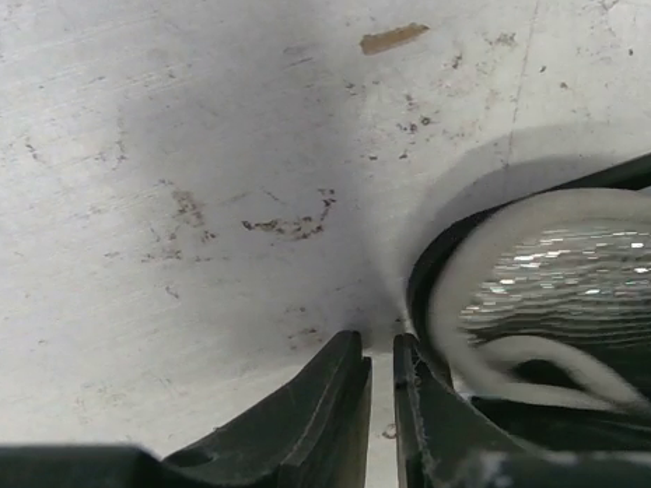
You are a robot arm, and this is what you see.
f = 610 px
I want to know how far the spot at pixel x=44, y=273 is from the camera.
Depth: 12.6 cm.

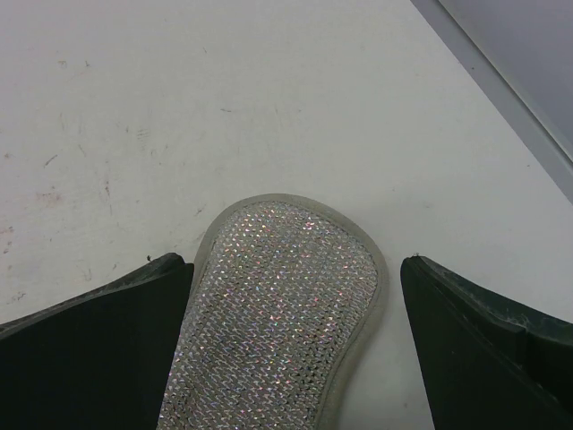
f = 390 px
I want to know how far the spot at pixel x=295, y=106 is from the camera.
Depth: 25.6 cm.

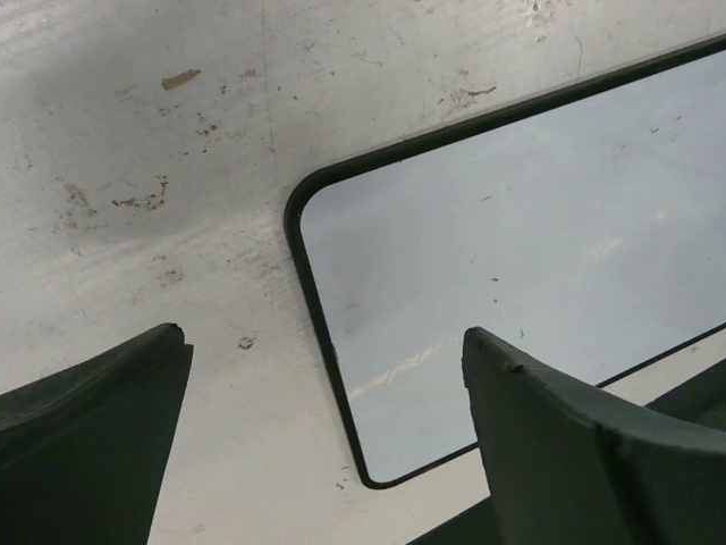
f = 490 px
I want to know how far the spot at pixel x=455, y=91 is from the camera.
Depth: 19.1 cm.

